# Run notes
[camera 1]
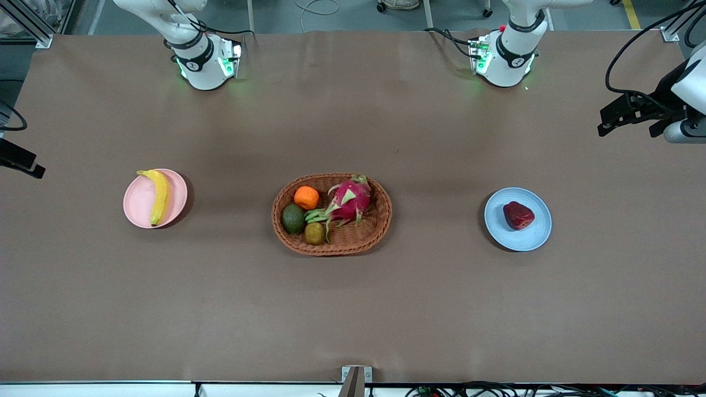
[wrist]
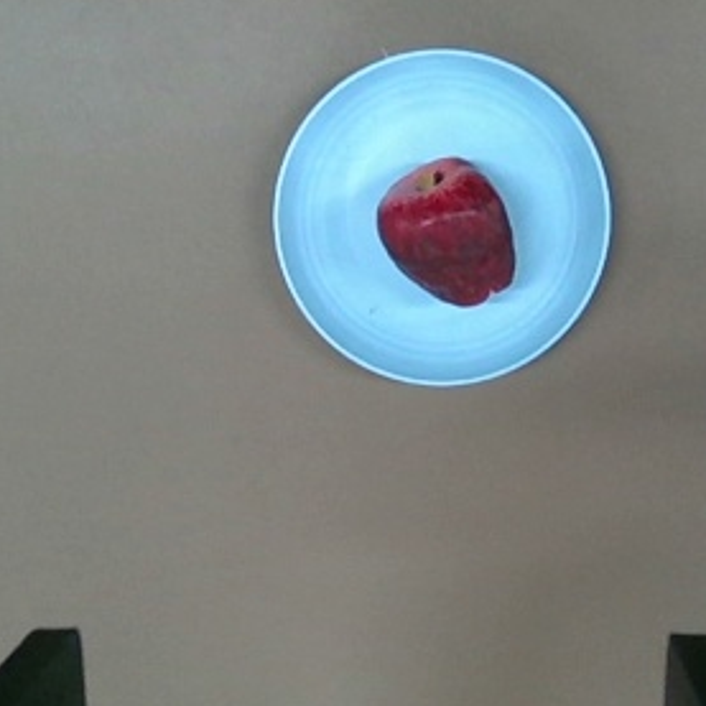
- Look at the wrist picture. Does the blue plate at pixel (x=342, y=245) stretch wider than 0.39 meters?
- No.
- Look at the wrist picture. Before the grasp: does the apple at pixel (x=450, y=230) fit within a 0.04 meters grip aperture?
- No.
